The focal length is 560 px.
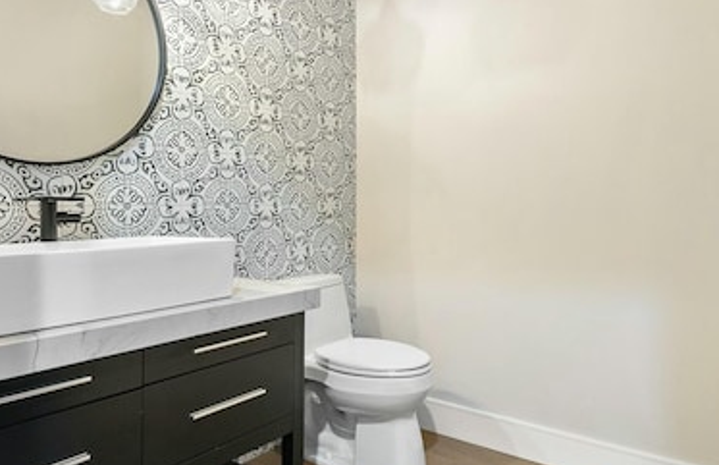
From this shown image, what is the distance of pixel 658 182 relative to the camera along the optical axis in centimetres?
210

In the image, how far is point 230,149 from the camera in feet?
7.31

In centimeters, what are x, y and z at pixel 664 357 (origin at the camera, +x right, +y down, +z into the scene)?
(114, 47, 212)

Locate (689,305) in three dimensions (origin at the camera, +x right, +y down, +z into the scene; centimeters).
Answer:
(121, 27, 207)

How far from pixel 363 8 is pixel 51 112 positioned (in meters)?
1.69

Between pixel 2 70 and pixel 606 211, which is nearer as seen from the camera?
pixel 2 70

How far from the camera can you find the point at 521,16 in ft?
7.71

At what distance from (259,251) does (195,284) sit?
32.5 inches

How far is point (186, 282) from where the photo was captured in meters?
1.53

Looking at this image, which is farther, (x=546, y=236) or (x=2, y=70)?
(x=546, y=236)

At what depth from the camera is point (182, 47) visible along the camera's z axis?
2.03m

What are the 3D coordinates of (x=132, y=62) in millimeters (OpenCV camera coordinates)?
(-772, -579, 1884)

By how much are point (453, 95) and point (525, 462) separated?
5.36 feet

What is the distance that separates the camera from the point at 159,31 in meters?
1.94

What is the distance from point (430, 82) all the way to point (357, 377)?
1405 millimetres

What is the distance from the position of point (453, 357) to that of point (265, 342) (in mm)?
1205

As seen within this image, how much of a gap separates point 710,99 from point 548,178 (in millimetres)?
637

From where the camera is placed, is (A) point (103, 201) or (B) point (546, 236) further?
(B) point (546, 236)

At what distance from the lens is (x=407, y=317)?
9.14ft

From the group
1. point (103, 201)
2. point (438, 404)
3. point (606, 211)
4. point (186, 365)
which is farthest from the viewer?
point (438, 404)

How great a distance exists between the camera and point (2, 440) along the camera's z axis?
1.16 metres

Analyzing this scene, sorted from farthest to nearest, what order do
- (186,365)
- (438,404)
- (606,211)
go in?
(438,404) > (606,211) > (186,365)

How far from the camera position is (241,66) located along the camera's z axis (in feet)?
7.41
